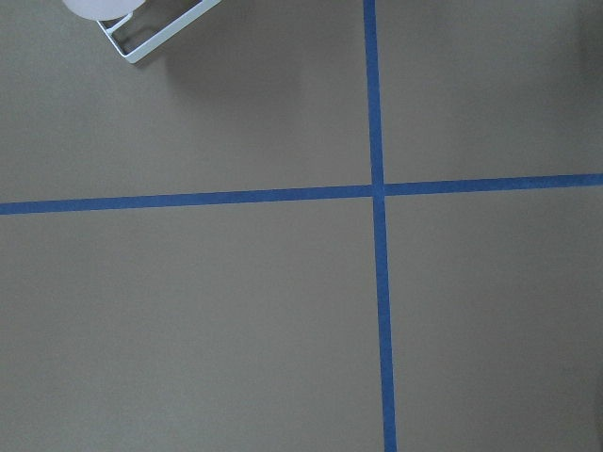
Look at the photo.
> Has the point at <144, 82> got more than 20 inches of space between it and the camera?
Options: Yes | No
No
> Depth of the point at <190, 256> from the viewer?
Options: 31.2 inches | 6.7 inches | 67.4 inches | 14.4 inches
14.4 inches
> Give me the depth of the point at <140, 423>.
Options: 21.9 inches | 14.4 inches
14.4 inches
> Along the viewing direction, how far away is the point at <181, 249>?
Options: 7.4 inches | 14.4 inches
14.4 inches
